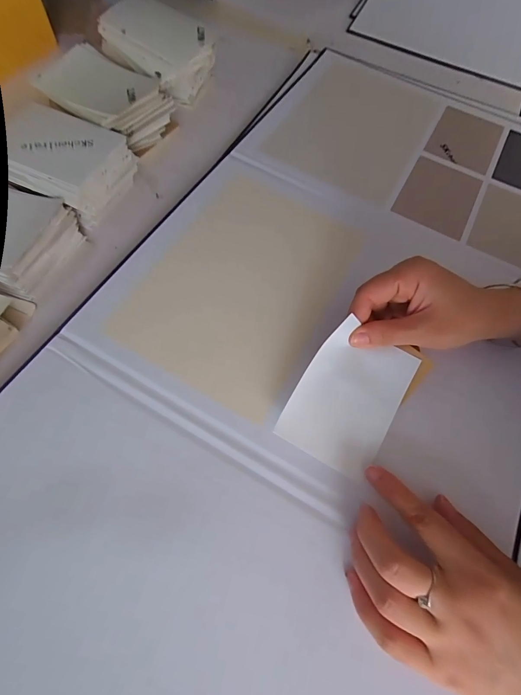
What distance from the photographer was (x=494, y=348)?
289 mm

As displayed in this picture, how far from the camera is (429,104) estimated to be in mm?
462

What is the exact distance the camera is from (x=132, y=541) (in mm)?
422

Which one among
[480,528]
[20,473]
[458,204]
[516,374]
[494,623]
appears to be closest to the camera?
[494,623]

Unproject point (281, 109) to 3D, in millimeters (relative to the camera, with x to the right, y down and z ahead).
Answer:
(26, -303, 426)

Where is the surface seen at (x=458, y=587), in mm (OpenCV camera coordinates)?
(111, 134, 187)

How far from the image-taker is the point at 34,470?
40.2 centimetres

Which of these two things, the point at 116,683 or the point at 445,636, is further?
the point at 116,683

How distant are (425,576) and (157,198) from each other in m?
0.409

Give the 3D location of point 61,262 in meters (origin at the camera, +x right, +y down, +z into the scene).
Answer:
(-0.189, -0.081, 0.317)

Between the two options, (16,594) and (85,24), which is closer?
(16,594)

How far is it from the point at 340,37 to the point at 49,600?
2.786 feet

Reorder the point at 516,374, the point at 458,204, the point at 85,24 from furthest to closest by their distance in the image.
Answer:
the point at 85,24, the point at 458,204, the point at 516,374

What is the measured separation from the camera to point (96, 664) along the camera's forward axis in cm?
32.0

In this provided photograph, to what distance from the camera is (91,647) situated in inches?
12.96

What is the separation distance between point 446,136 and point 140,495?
2.048 feet

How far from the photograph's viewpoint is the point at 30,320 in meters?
0.301

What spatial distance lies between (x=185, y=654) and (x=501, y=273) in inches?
20.33

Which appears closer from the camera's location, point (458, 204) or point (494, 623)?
point (494, 623)

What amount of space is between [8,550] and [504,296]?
525mm

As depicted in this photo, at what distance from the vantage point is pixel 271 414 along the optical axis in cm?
27.2

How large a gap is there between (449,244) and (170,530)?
0.484m

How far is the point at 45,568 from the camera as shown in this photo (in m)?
0.358
